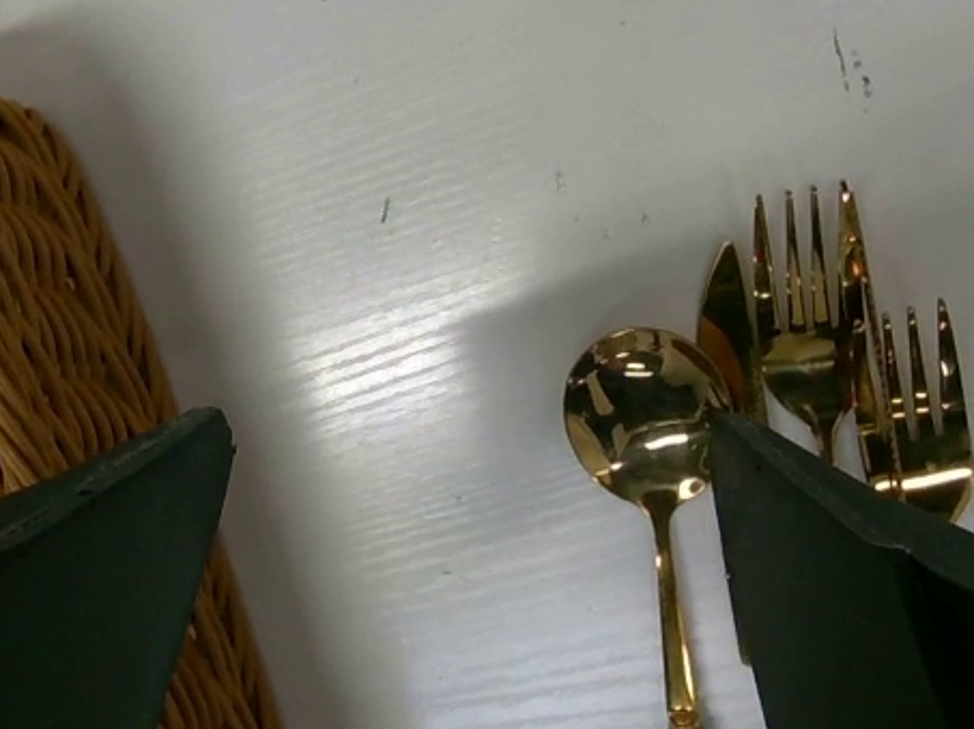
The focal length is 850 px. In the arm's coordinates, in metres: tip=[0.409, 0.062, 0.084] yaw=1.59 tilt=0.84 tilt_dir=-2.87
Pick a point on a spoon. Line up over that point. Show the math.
Spoon: pixel (646, 405)
Spot straight below the gripper: (548, 380)
Offset right in the picture ≈ 0.026 m
Offset up in the picture ≈ -0.002 m
Picture right, in the arm's axes = (cos(yaw), sin(yaw)) = (cos(1.59), sin(1.59)) = (-0.019, 1.000)
Picture up, in the arm's axes = (-sin(yaw), cos(yaw)) = (-1.000, -0.019)
Move = offset right × picture right + offset up × picture up = 0.026 × (-0.019, 1.000) + (-0.002) × (-1.000, -0.019) = (0.002, 0.026) m
Target = tip + move = (0.409, 0.062) + (0.002, 0.026) = (0.411, 0.088) m
Length of the move = √(0.002² + 0.026²) = 0.026 m
Already lined up (within 0.02 m)? 0.026 ≥ 0.02, so no
